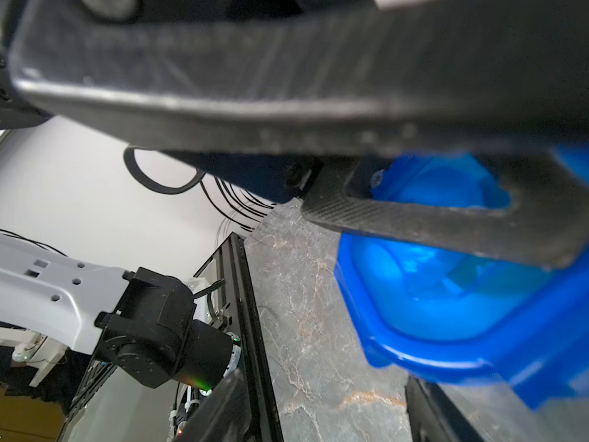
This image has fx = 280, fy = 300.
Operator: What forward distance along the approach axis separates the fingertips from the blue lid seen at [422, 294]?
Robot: 0.006 metres
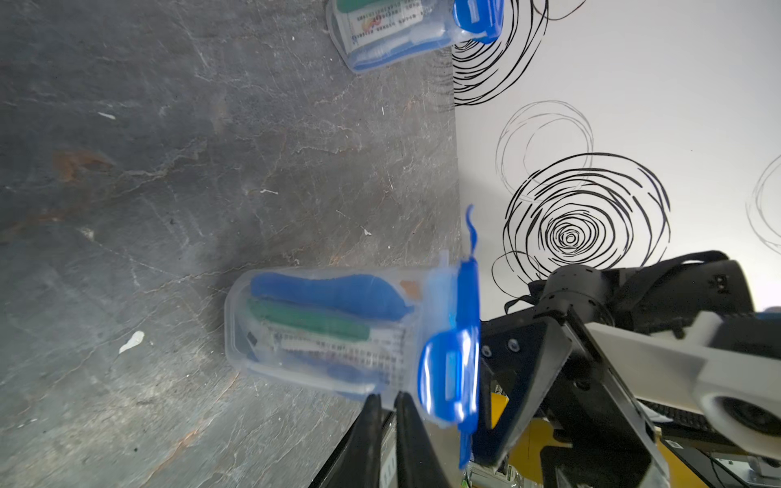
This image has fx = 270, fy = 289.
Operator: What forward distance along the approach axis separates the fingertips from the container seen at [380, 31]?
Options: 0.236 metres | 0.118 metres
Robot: 0.236 metres
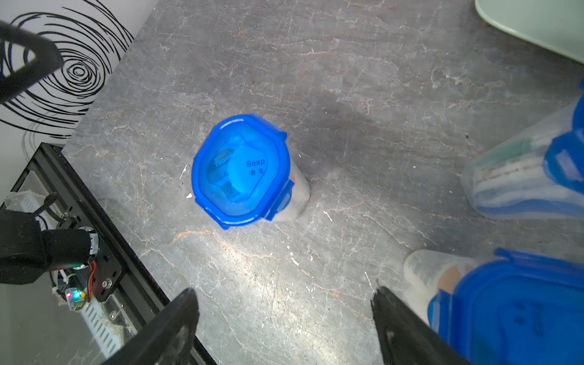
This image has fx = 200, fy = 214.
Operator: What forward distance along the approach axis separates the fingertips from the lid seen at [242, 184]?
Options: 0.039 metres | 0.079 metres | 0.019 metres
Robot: 0.079 metres
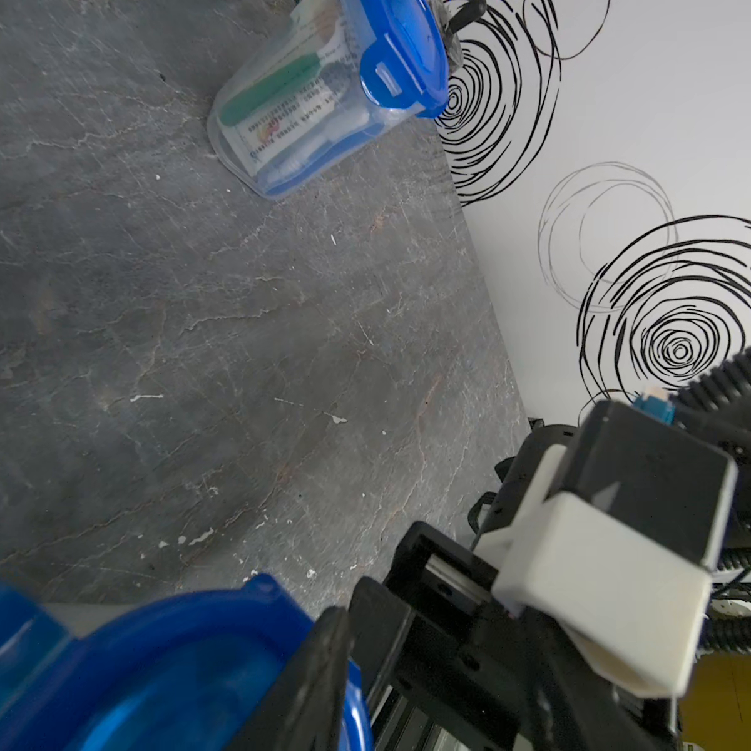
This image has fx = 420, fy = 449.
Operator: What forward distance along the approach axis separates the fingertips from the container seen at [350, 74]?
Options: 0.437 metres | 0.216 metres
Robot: 0.216 metres
